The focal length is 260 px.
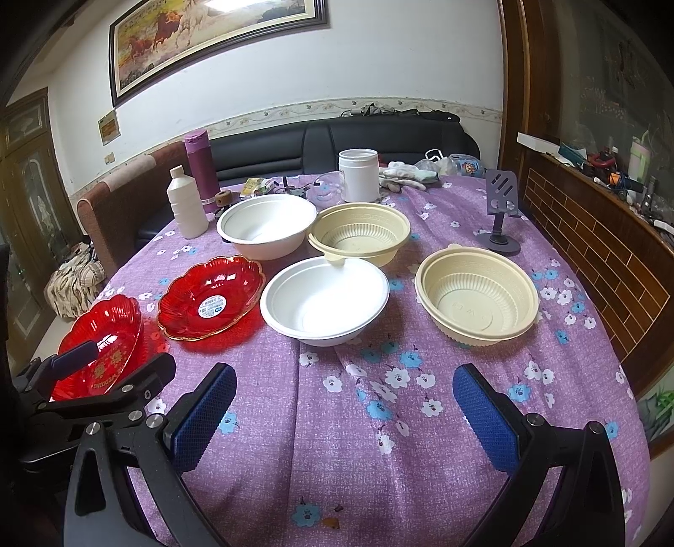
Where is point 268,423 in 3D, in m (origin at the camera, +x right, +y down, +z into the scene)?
(-0.068, 0.121, 0.206)

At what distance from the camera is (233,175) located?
142.0 centimetres

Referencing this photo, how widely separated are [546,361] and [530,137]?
4.060 ft

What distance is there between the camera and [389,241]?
0.39 meters

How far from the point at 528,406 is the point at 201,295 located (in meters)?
0.43

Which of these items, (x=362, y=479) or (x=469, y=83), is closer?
(x=362, y=479)

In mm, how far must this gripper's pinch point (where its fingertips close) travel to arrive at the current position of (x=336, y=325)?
154

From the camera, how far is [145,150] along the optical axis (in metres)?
1.48

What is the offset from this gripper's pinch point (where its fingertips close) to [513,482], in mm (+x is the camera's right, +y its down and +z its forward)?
(43, 13, -87)

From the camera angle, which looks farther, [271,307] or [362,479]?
[271,307]

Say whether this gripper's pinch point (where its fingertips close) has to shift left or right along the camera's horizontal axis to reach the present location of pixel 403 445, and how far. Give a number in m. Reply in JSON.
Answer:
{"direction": "right", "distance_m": 0.044}

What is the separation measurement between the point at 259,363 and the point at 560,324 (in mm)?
374

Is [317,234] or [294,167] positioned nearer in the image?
[317,234]

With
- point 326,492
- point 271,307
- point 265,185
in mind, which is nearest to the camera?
point 326,492

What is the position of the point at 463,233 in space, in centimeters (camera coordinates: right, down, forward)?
(20.0, -9.4, 39.5)

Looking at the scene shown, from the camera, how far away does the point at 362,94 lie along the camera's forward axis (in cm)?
131.5

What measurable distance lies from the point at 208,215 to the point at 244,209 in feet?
0.85

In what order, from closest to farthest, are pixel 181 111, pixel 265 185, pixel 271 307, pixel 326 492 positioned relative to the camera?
pixel 326 492
pixel 271 307
pixel 265 185
pixel 181 111

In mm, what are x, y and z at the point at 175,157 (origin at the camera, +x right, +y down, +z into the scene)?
(-1190, -931, 1372)

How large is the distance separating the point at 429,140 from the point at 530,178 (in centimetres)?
62.7

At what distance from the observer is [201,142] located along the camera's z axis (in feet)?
1.57

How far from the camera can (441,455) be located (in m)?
0.17

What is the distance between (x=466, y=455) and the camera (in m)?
0.17

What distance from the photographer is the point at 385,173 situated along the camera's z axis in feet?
1.87

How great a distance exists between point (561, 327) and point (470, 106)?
1.74m

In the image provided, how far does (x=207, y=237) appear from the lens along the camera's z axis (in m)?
0.48

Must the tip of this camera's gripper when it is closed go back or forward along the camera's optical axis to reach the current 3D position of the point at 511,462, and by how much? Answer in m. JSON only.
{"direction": "back", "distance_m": 0.075}
